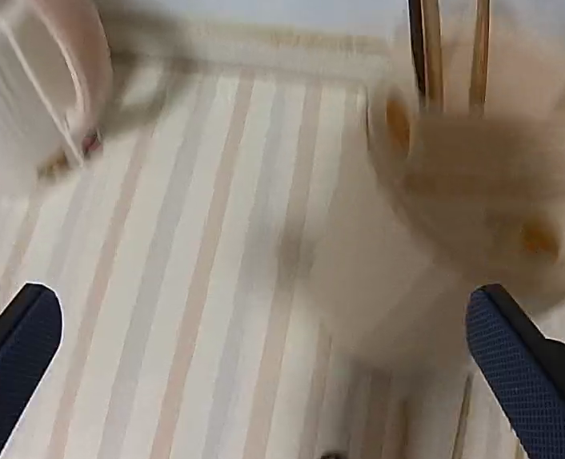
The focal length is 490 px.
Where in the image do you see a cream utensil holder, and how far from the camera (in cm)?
(489, 192), 18.1 cm

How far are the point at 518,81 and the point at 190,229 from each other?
0.268m

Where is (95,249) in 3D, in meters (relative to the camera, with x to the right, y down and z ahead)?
(-0.150, 0.020, 0.377)

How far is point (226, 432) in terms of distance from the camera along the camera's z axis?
329mm

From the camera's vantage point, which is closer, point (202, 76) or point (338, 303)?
point (338, 303)

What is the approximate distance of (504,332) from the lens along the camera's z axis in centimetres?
9.4

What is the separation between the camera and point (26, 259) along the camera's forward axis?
371 millimetres

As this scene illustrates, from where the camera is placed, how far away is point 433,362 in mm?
304

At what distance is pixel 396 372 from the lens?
0.347 metres

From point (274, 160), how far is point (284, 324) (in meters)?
0.141

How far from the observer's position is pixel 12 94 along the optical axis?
11.58 inches

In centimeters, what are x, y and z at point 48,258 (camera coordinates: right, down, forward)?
(-19.1, 2.9, 37.2)

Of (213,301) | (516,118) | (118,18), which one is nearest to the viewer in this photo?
(516,118)

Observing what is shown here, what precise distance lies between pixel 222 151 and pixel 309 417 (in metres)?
0.230

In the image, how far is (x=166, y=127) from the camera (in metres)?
0.425

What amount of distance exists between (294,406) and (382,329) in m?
0.109

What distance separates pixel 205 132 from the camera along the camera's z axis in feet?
1.391

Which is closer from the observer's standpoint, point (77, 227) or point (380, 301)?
point (380, 301)
